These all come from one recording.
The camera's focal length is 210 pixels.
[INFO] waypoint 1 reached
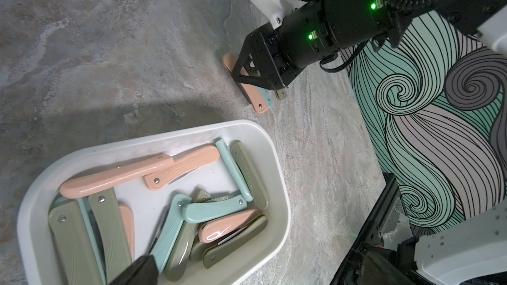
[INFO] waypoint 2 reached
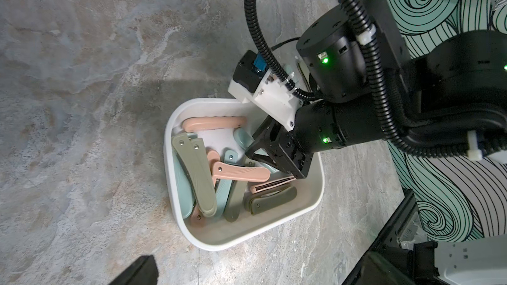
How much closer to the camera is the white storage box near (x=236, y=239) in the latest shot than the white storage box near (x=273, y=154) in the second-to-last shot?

3.8 centimetres

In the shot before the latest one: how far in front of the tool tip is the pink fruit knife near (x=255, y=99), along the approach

approximately 27.9 centimetres

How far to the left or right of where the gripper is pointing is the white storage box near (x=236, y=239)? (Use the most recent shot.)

2.5 centimetres to the left

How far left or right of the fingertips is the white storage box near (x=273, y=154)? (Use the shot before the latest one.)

2.3 centimetres to the right

